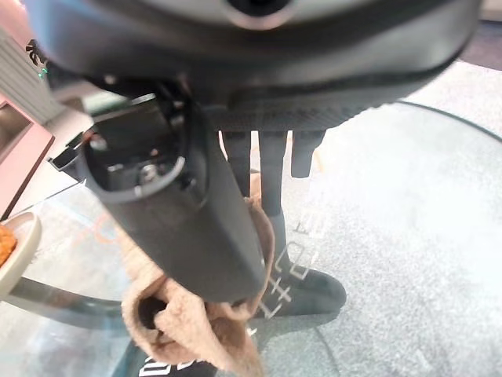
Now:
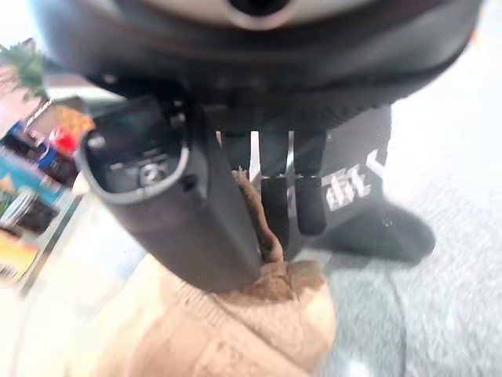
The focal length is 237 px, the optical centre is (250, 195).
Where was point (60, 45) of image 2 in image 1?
on the gripper
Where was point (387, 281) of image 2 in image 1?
[318, 337]
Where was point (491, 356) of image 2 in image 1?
out of view
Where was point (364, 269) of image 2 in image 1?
[296, 330]
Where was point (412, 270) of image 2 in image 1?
[335, 321]
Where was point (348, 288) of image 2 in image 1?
[287, 355]
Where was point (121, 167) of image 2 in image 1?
moved
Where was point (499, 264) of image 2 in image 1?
[398, 299]
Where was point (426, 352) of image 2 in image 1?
out of view
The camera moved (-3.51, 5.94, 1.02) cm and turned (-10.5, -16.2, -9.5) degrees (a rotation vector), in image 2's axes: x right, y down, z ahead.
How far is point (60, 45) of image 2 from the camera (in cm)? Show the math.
In image 1: it moves with the camera, so can't triangulate
Depth ~ 4.5 cm
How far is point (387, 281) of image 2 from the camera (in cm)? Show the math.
In image 1: (318, 337)
Lens distortion: small
With the camera's turn undone = (318, 337) rotated by (10.5, 16.2, 9.5) degrees = (365, 310)
Parallax in y = 310 - 281 = 29 px
Pixels from centre = 310 - 195 = 115 px
Depth = (focal length * move down - pixels from centre * move ahead) / parallax = (237 * 5.94 - 115 * 1.02) / 29 = (1407.78 - 117.3) / 29 = 1290.48 / 29 = 44.5 cm
